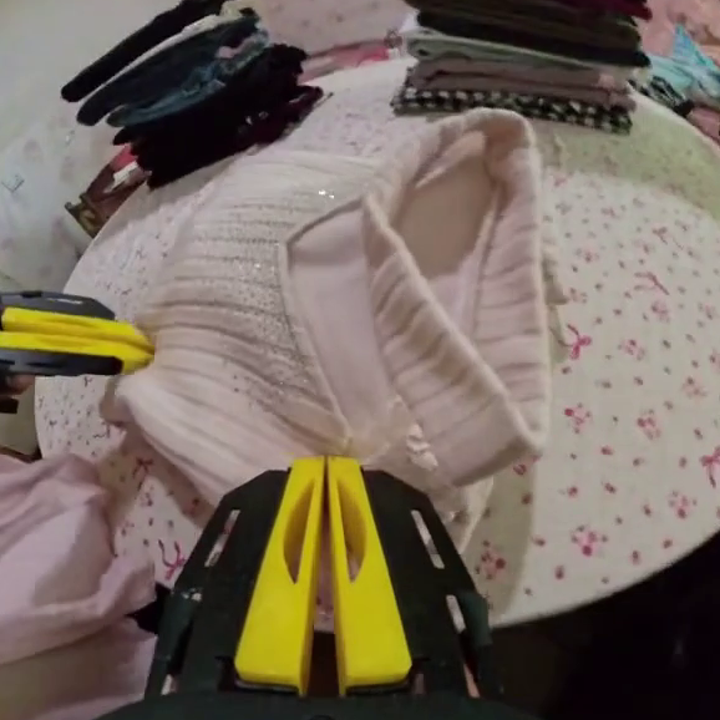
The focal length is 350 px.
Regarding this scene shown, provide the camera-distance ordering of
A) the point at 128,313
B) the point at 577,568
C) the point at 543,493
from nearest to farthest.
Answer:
the point at 577,568, the point at 543,493, the point at 128,313

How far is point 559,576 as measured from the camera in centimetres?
15.4

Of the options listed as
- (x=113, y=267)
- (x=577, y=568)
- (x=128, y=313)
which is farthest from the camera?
(x=113, y=267)

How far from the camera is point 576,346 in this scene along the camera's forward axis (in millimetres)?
236

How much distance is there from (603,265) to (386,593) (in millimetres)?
329

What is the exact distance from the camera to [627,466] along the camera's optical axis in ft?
0.589

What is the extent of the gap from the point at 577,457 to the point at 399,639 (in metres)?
0.189

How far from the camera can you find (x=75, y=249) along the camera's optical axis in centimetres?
166.4

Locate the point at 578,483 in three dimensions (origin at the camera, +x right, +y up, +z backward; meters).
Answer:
(0.135, -0.065, -0.182)

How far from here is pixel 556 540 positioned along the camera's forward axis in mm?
167

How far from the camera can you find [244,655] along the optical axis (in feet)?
0.149

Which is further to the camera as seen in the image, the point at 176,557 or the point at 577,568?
the point at 176,557

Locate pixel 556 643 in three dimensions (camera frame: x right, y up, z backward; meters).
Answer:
(0.119, -0.146, -0.136)

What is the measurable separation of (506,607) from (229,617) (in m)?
0.169

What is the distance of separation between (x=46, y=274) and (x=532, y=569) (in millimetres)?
2443

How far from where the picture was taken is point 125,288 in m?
0.502

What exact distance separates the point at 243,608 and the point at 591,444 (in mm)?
221

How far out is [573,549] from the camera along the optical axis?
0.527 feet

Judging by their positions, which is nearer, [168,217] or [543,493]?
[543,493]

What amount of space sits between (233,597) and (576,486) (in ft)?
0.665

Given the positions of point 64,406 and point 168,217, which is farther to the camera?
point 168,217

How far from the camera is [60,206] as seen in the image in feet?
4.972

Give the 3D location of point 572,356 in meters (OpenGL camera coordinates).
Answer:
(0.151, 0.011, -0.232)
